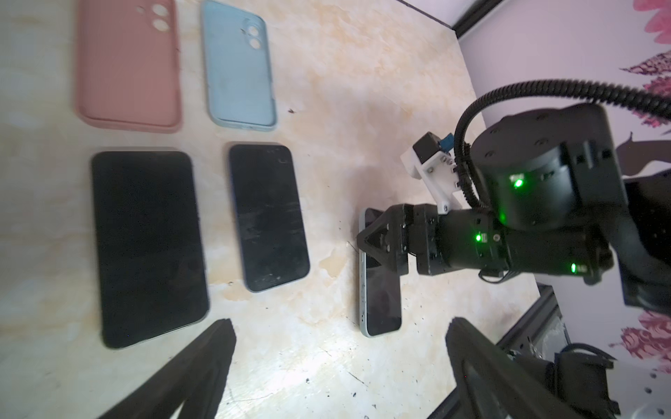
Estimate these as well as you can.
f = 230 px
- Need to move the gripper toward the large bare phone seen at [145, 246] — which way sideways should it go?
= left
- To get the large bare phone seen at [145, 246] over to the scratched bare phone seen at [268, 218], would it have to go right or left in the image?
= right
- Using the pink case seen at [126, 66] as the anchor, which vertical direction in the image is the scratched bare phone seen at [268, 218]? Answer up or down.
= down
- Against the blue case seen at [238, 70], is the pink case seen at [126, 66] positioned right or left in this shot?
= left
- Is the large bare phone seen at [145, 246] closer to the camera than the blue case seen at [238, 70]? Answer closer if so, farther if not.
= closer
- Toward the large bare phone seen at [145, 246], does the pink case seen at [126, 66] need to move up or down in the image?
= down
